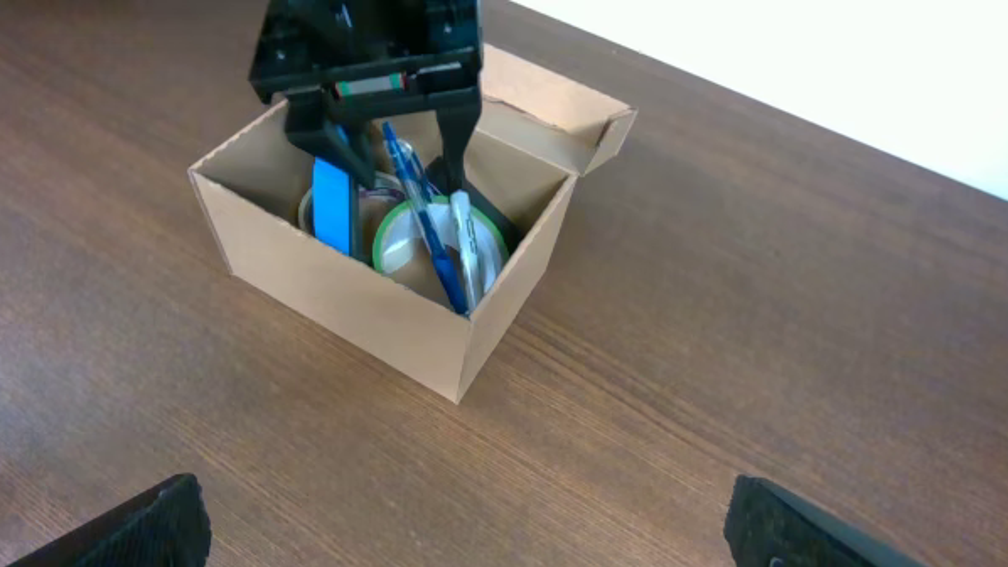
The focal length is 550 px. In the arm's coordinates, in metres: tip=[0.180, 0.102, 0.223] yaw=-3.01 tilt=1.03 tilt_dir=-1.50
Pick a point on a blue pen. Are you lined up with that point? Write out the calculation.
Blue pen: pixel (440, 260)
Where the gripper would land, going straight down: below the image
Gap right in the image ~ -0.005 m
Gap up in the image ~ 0.192 m
Image right, in the arm's axes = (cos(yaw), sin(yaw)) = (cos(-3.01), sin(-3.01)) = (-0.991, -0.131)
Image up, in the arm's axes = (-sin(yaw), cos(yaw)) = (0.131, -0.991)
Move = gap right * image right + gap up * image up = -0.005 * (-0.991, -0.131) + 0.192 * (0.131, -0.991) = (0.030, -0.190) m
Target = tip + move = (0.180, 0.102) + (0.030, -0.190) = (0.210, -0.088) m
Length of the move = sqrt(0.030**2 + (-0.190)**2) = 0.192 m
Lined up (within 0.02 m)? 0.192 >= 0.02, so no
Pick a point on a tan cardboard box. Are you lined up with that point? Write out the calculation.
Tan cardboard box: pixel (381, 321)
Where the gripper would land, going straight down: below the image
Gap right in the image ~ -0.037 m
Gap up in the image ~ 0.151 m
Image right, in the arm's axes = (cos(yaw), sin(yaw)) = (cos(-3.01), sin(-3.01)) = (-0.991, -0.131)
Image up, in the arm's axes = (-sin(yaw), cos(yaw)) = (0.131, -0.991)
Move = gap right * image right + gap up * image up = -0.037 * (-0.991, -0.131) + 0.151 * (0.131, -0.991) = (0.056, -0.145) m
Target = tip + move = (0.180, 0.102) + (0.056, -0.145) = (0.236, -0.043) m
Length of the move = sqrt(0.056**2 + (-0.145)**2) = 0.155 m
Lined up (within 0.02 m)? 0.155 >= 0.02, so no
